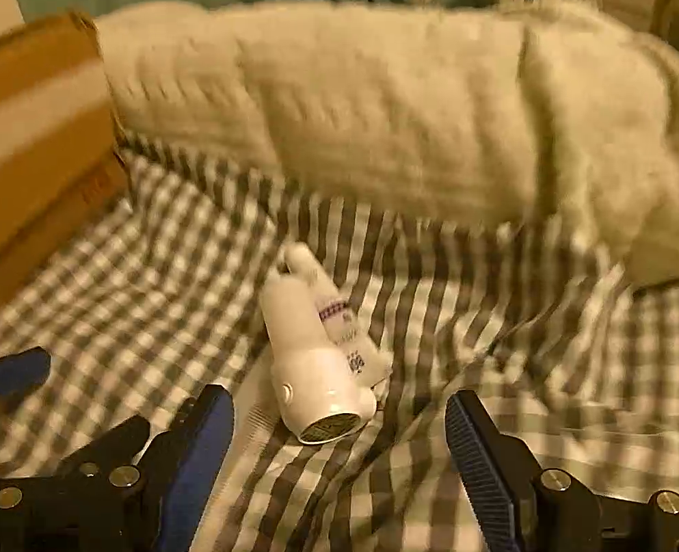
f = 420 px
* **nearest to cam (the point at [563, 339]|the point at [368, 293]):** The point at [563, 339]
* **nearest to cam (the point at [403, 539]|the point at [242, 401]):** The point at [403, 539]
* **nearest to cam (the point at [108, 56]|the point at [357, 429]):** The point at [357, 429]
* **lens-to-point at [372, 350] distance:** 0.235 m
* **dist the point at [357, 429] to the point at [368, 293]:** 0.098 m
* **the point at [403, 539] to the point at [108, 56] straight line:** 0.424 m
